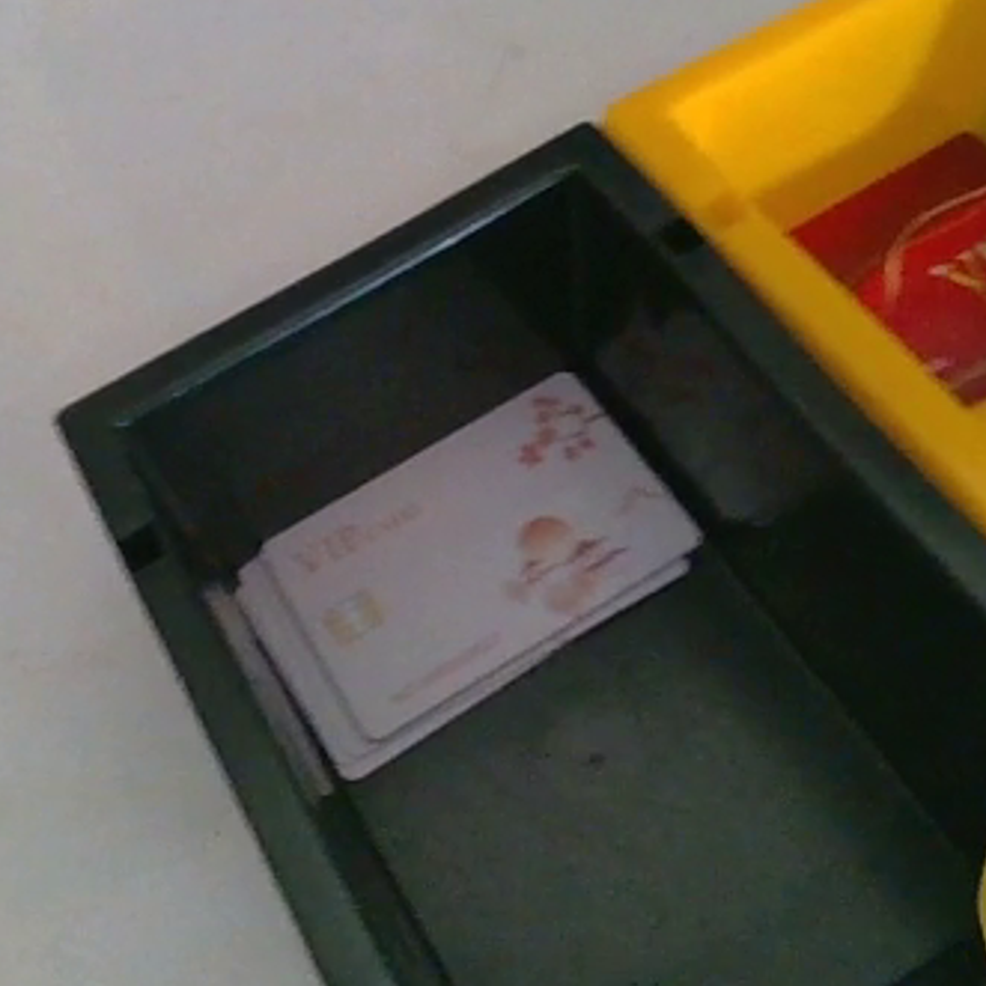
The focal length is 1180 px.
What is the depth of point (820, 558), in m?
0.216
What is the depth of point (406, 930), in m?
0.223
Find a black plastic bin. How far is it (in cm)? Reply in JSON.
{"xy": [656, 901], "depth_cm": 23.0}
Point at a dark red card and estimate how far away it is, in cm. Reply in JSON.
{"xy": [960, 254], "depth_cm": 27.7}
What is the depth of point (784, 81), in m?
0.241
